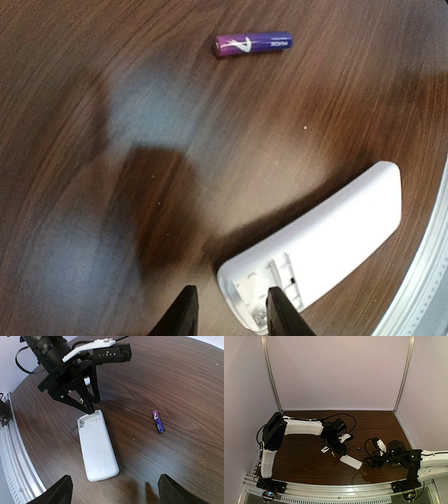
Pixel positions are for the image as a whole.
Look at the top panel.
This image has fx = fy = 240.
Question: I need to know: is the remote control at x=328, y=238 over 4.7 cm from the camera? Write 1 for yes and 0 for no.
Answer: 1

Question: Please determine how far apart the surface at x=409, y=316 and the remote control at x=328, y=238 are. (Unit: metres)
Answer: 0.24 m.

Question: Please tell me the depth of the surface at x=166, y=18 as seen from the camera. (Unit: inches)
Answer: 4 in.

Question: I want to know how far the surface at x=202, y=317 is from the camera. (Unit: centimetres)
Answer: 12 cm.

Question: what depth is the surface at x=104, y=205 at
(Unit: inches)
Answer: 4 in.

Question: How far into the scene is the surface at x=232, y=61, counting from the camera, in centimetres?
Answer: 11 cm.

